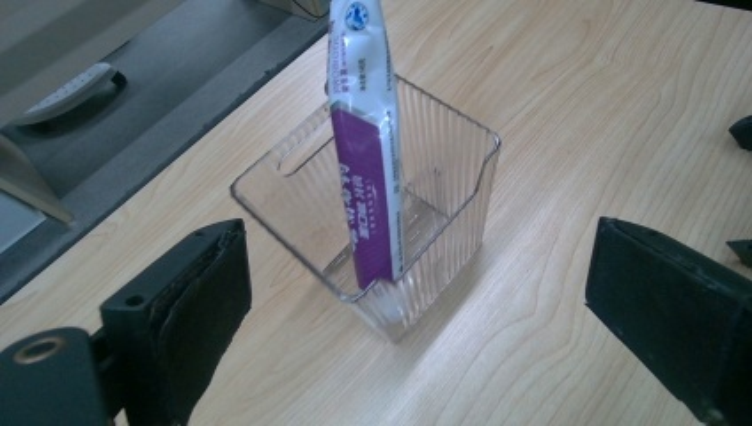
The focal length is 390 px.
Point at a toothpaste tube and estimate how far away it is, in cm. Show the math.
Pixel: (360, 82)
Edges: (336, 146), (397, 139)
Apparent span = √((397 - 336)² + (146 - 139)²) = 61 px
Actual span ≈ 3.3 cm
Depth = focal length × actual span / apparent span = 390 × 3.3 / 61 = 21.1 cm
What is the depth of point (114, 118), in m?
1.506
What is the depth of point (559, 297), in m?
0.245
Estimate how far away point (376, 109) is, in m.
0.201
